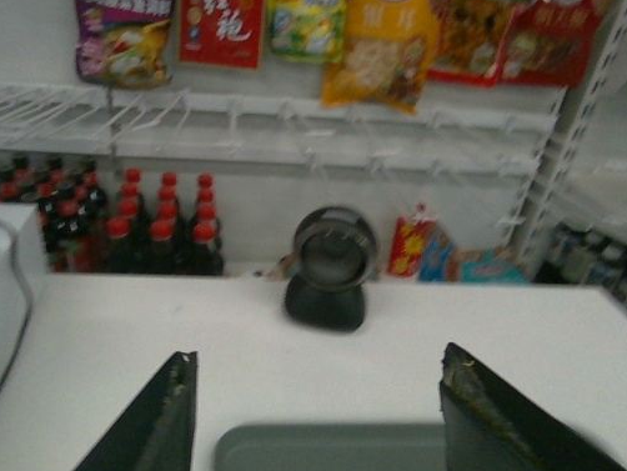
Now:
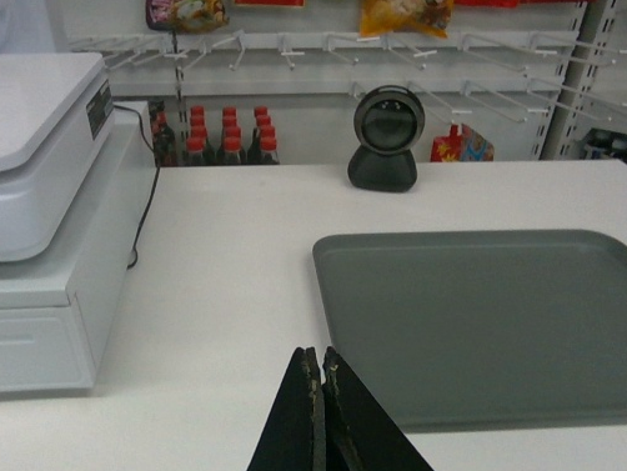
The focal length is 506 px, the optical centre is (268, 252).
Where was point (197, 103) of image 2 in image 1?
[134, 164]
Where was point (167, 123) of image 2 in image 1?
[99, 183]
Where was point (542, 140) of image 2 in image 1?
[513, 223]
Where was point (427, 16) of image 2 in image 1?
[396, 91]
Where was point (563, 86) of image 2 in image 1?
[537, 173]
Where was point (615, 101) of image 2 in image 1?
[591, 194]
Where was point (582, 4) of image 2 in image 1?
[562, 89]
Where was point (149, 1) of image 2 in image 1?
[79, 52]
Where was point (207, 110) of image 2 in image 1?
[146, 172]
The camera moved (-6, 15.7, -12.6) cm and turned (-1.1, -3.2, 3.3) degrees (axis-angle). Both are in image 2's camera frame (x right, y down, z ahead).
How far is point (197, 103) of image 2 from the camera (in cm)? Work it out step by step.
In image 1: (134, 164)
Lens distortion: small
With the camera's turn undone = (134, 164) rotated by (1.1, 3.2, -3.3) degrees = (158, 162)
Parallax in y = 162 − 103 = 59 px
Pixels from centre = 162 − 252 = -90 px
Depth = (focal length × move down − pixels from centre × move ahead) ÷ parallax = (506 × 15.7 − (-90) × (-12.6)) ÷ 59 = (7944.2 − 1134) ÷ 59 = 6810.2 ÷ 59 = 115.4 cm
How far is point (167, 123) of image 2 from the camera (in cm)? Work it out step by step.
In image 1: (99, 183)
Lens distortion: small
With the camera's turn undone = (99, 183) rotated by (1.1, 3.2, -3.3) degrees = (126, 183)
Parallax in y = 183 − 123 = 60 px
Pixels from centre = 183 − 252 = -69 px
Depth = (focal length × move down − pixels from centre × move ahead) ÷ parallax = (506 × 15.7 − (-69) × (-12.6)) ÷ 60 = (7944.2 − 869.4) ÷ 60 = 7074.8 ÷ 60 = 117.9 cm
